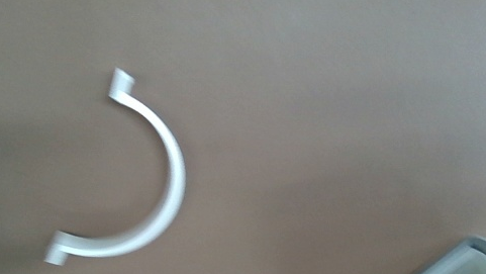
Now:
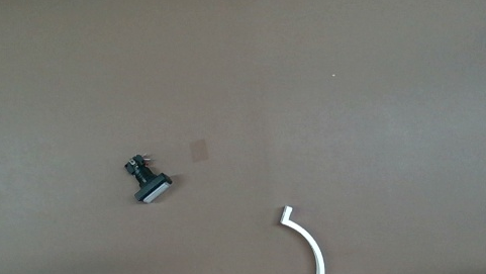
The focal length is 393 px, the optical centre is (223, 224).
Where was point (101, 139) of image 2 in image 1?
out of view
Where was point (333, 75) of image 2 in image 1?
out of view
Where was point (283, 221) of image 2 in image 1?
[117, 97]
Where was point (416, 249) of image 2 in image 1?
[303, 140]
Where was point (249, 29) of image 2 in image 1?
out of view
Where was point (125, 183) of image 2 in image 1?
out of view
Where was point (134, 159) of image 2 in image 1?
out of view
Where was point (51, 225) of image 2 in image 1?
out of view
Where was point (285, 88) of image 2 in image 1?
out of view
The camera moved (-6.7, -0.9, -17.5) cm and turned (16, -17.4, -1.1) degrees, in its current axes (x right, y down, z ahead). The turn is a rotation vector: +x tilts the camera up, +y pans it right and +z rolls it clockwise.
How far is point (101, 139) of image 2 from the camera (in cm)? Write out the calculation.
Same point in image 1: out of view, so can't triangulate
Depth ≈ 56.1 cm
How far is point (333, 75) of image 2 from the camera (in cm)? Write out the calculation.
Same point in image 1: out of view, so can't triangulate
Depth ≈ 54.4 cm
